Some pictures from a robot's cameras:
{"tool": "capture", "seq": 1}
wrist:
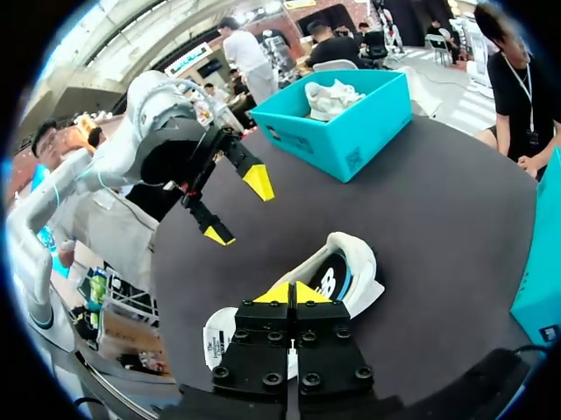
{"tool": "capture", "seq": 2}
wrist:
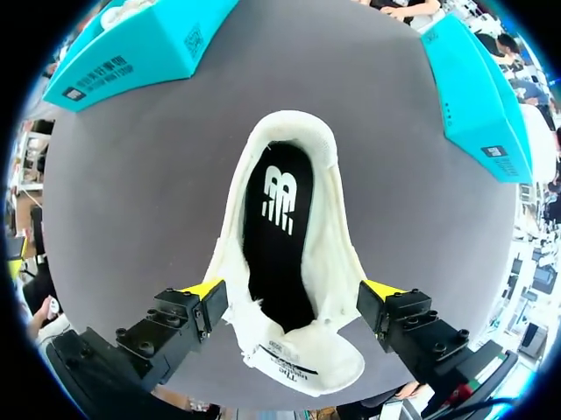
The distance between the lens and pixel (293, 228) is 0.164 meters.
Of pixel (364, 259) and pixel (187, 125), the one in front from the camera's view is pixel (187, 125).
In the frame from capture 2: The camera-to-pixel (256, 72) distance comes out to 0.180 meters.
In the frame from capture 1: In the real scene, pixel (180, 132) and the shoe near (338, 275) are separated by 0.245 meters, point to point.
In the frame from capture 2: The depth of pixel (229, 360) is 0.215 meters.
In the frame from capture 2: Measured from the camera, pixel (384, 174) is 0.213 meters away.
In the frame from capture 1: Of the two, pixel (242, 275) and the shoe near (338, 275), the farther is pixel (242, 275).
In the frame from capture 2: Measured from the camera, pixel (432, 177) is 0.224 meters away.
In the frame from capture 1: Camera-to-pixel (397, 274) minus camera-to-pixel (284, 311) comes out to 0.159 meters.
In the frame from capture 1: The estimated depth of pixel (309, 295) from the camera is 0.093 meters.
